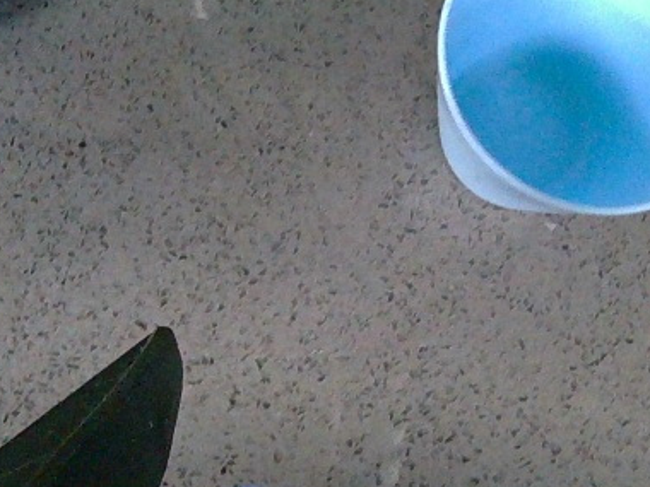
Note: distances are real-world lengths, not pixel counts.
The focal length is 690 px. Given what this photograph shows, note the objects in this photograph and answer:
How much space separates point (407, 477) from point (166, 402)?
0.146 meters

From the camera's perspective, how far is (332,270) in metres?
0.232

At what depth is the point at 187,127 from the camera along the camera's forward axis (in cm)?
23.9

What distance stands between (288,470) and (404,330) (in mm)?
59

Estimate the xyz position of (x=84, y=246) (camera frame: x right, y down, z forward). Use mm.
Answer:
(-80, 1, 236)

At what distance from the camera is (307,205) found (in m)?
0.235

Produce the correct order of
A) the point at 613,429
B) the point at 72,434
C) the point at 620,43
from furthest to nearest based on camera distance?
the point at 613,429 → the point at 620,43 → the point at 72,434

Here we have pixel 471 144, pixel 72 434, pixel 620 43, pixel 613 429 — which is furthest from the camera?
pixel 613 429

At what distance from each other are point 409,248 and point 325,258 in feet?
0.094

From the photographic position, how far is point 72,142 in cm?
24.0

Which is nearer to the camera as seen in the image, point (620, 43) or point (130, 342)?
point (620, 43)

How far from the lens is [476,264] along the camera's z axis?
0.756 ft

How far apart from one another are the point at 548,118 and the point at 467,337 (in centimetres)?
8.1

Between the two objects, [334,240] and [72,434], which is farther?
[334,240]

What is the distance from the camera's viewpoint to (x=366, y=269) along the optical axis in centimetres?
23.2

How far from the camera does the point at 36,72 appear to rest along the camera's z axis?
9.54 inches

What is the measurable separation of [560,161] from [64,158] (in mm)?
170

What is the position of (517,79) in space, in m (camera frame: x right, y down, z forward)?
(0.068, -0.058, 0.232)

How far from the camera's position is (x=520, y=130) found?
0.231 m

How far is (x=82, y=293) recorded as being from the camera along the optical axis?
0.234m

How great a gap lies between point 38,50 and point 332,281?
0.130m

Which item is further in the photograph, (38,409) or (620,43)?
(38,409)

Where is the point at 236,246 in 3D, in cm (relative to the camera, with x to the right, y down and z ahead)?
(-2.9, 0.1, 23.4)
